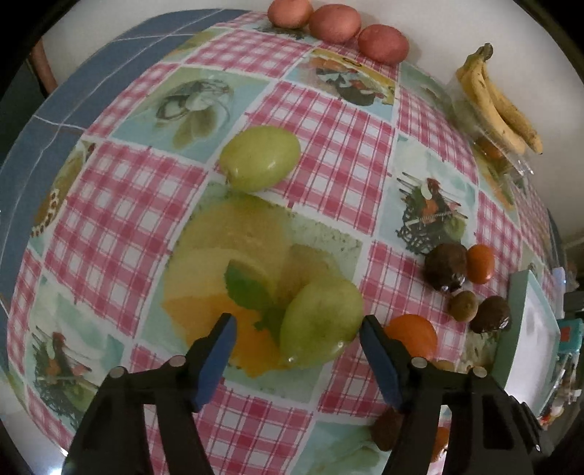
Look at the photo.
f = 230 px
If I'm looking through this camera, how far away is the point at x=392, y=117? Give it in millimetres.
183 millimetres
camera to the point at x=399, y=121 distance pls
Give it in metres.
0.184 metres
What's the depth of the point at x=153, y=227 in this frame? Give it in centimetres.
12.3 centimetres
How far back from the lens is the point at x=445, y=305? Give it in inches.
6.1 inches
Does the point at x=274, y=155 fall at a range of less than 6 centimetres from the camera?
no
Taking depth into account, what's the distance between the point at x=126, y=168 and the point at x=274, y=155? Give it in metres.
0.119 metres
